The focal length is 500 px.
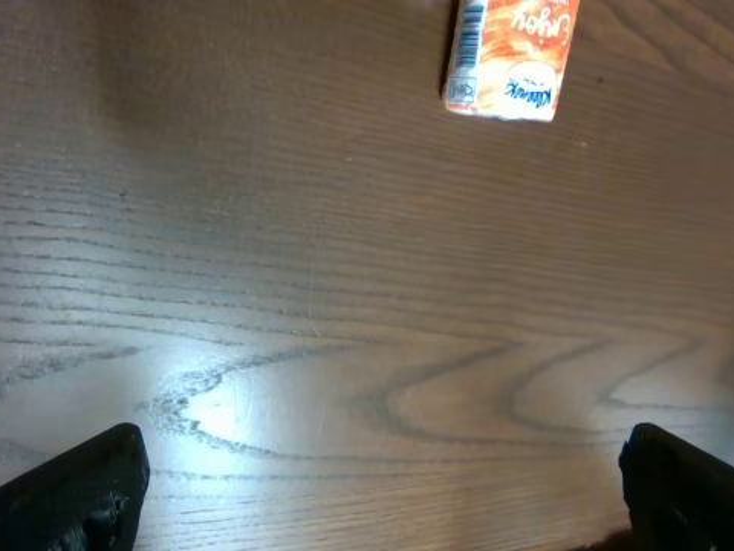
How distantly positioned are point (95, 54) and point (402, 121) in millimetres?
135

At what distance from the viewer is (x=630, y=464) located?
0.09 meters

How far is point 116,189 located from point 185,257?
41 mm

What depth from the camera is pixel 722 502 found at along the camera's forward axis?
66mm

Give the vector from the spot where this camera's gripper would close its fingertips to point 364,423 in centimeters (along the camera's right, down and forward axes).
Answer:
(-0.3, 5.5, 20.4)

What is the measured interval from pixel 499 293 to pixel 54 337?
237 millimetres

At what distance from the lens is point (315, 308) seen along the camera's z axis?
10.33 inches

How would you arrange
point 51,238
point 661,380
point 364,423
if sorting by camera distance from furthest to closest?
1. point 661,380
2. point 364,423
3. point 51,238

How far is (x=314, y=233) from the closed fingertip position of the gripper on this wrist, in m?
0.17

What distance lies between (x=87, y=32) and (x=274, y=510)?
0.26 metres

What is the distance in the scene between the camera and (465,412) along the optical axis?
0.33 metres

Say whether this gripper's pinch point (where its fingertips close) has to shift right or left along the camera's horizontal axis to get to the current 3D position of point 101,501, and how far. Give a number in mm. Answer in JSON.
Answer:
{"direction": "left", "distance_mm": 45}

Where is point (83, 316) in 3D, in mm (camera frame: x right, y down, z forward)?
(-125, 18, 220)

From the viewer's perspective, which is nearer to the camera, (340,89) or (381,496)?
(340,89)

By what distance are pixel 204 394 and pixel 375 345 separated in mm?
95

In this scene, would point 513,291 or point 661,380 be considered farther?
point 661,380

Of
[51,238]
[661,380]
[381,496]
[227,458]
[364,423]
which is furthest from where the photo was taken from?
[661,380]

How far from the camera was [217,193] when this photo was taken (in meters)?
0.23

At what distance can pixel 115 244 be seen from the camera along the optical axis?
0.708 ft

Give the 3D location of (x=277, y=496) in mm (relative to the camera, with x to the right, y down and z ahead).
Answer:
(-52, 130, 291)

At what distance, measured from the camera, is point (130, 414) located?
242 millimetres

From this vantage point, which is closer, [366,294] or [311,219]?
[311,219]

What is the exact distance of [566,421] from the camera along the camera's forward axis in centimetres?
37.4

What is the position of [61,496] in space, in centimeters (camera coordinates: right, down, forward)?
(-4.4, 3.2, 7.2)

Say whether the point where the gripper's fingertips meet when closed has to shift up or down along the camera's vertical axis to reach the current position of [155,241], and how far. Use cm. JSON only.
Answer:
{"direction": "up", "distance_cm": 4.9}

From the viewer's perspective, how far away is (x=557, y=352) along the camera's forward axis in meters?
0.34

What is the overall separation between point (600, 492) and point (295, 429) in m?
0.30
